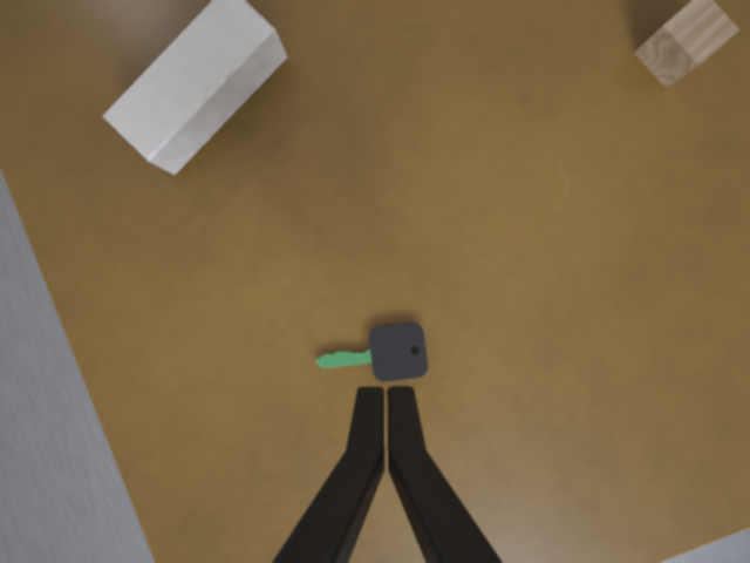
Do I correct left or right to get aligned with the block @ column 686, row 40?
Right.
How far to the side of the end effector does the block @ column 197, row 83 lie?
7.8 centimetres left.
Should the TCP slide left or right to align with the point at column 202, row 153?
Left.
